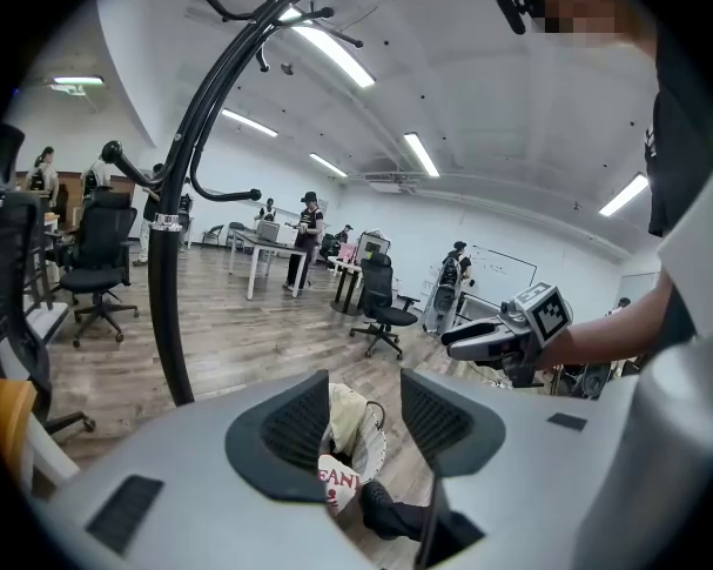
Estimate the camera's range to the surface at column 216, row 167. In m, please. Leave out the unit.
3.19
So which is further, the surface at column 503, row 254 or the surface at column 486, row 308?
surface at column 486, row 308
distance from camera to the surface at column 336, row 274? In m, please. Leave out the unit.
5.30
Which is the closer of the two, the surface at column 362, row 320 or the surface at column 398, row 179?
surface at column 362, row 320
How far is the surface at column 398, row 179 from the surface at column 407, row 340? In m, please. Leave out the unit.
3.97
Estimate how far from the lens the surface at column 407, row 340 is. In m, please. Leave out the unit.
2.33
what's the real distance the surface at column 362, row 320 to the surface at column 216, row 167
In m, please. Leave out the unit.
4.84
